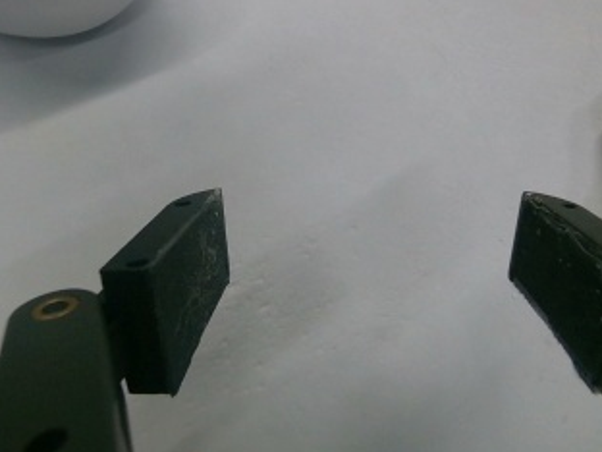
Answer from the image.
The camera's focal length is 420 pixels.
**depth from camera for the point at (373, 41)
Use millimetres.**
182 millimetres

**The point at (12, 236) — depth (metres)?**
0.14 metres

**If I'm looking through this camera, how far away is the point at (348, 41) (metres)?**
0.18 metres

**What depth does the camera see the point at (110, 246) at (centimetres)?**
14 centimetres

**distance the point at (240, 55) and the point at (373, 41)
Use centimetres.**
6 centimetres

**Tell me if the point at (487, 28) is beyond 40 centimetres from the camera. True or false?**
False

